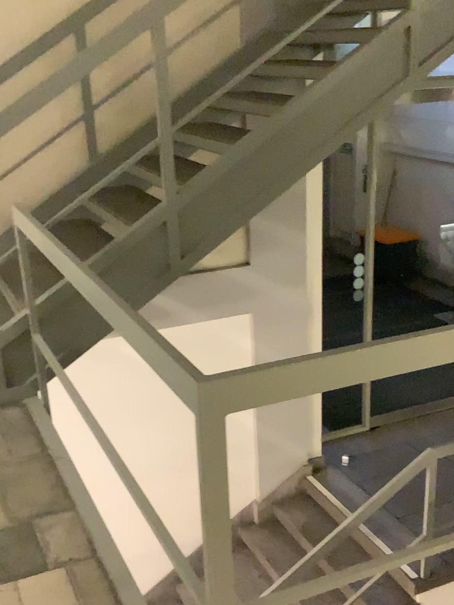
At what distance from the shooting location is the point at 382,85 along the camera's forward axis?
3.88 metres

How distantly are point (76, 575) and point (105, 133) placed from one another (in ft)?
10.9

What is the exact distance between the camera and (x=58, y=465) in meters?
3.05

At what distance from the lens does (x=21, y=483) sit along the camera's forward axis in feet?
9.54

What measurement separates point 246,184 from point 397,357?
216 cm

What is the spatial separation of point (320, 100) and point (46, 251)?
70.3 inches

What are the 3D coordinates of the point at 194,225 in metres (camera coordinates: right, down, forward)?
(-0.15, -0.36, 3.68)

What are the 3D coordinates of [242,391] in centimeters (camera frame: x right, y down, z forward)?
(3, 17, 154)

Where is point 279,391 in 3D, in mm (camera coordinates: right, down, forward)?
(103, 175, 1536)

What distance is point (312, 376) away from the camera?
5.21 feet

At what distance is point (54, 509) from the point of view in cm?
272

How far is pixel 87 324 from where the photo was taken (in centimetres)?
368

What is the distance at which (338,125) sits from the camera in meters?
3.87

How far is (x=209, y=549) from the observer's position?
5.29 ft

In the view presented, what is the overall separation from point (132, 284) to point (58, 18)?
192cm

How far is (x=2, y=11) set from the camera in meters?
4.59
